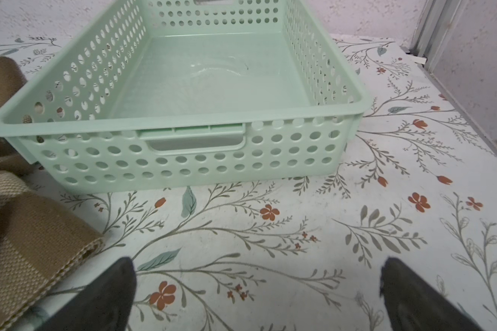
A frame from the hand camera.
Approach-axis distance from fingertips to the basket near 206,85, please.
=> 269 mm.
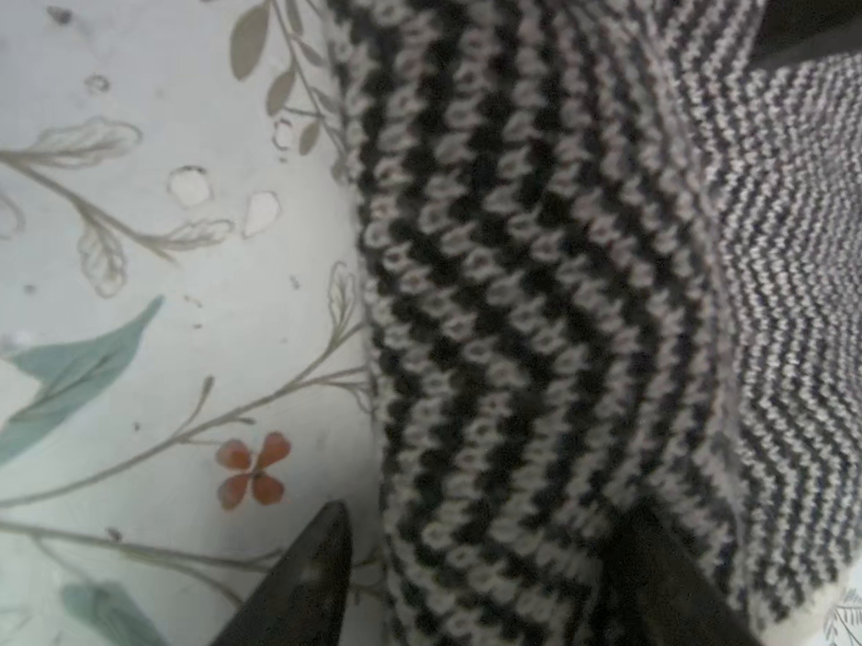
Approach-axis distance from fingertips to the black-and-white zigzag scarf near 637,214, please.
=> 28 mm.
